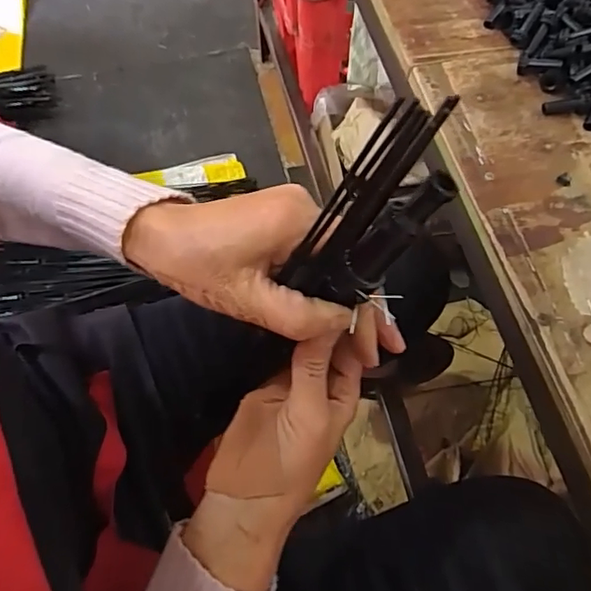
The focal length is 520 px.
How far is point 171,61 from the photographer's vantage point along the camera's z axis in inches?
57.02

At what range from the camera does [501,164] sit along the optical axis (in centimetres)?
42.4

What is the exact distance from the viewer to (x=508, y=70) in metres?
0.469

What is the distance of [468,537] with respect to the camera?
35.6cm

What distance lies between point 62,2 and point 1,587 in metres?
1.702

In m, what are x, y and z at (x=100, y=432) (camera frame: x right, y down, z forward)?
(-0.149, 0.105, 0.416)

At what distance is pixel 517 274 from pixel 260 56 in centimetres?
127.4

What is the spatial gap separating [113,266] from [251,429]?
34.22 inches

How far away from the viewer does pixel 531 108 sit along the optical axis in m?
0.449

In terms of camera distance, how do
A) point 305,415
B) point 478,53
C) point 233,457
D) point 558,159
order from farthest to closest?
point 478,53, point 558,159, point 233,457, point 305,415

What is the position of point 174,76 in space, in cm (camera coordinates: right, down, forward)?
(-33.8, -61.6, 146.9)

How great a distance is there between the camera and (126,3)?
5.041 feet

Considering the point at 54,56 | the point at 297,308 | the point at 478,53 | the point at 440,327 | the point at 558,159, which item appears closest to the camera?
the point at 297,308

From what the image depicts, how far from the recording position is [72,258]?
1094 mm

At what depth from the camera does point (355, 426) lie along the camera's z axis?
3.428ft

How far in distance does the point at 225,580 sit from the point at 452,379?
2.779 feet

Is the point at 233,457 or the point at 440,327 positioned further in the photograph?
the point at 440,327

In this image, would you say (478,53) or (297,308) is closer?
(297,308)

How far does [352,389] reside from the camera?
0.305 m

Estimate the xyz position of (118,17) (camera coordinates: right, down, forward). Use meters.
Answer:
(-0.511, -0.809, 1.519)

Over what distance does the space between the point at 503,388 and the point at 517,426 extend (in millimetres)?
112

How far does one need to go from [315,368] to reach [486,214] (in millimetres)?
216

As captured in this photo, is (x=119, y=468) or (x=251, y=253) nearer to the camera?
(x=251, y=253)
